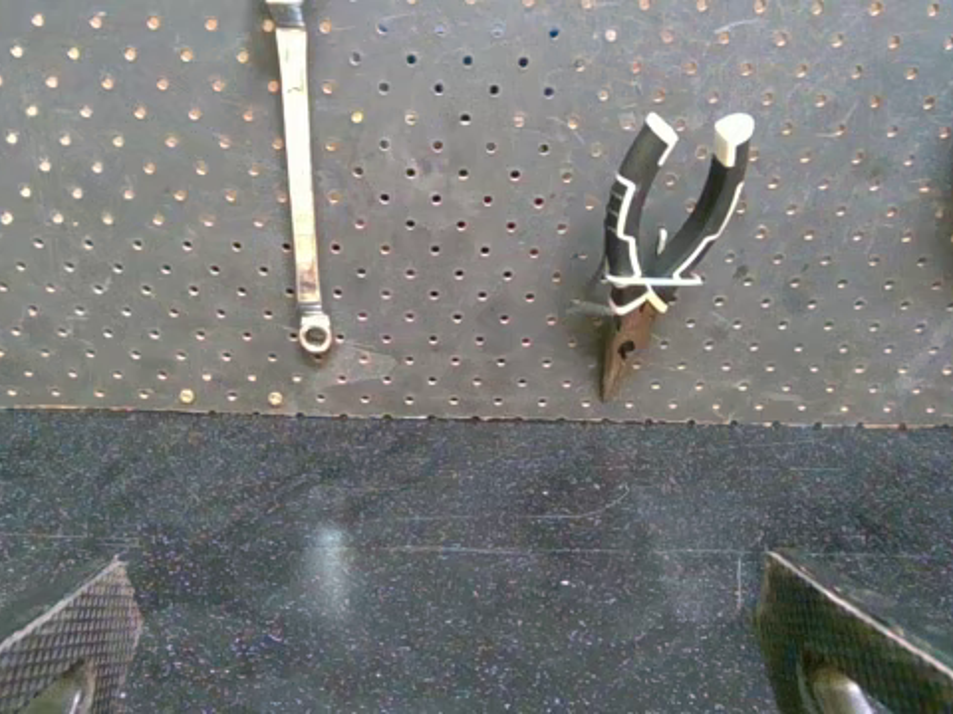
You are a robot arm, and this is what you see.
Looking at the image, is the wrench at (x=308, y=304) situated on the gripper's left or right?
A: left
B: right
A
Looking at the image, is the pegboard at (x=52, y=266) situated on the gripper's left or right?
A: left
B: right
A
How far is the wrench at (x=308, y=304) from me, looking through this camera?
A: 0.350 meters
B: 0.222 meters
A
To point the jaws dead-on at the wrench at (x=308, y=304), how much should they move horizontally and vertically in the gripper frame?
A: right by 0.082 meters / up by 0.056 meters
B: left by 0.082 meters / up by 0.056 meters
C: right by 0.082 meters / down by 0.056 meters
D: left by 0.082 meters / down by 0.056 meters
D
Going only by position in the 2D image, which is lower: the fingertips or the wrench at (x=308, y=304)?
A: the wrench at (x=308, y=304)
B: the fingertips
B
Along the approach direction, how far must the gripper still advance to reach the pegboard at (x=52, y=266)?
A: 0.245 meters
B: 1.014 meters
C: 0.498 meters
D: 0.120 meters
A
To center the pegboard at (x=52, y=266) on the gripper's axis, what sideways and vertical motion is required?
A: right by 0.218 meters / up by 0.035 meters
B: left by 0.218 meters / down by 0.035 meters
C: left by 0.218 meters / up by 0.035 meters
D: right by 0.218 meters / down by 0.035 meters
B
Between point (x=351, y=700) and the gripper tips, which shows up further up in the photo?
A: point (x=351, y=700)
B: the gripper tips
B
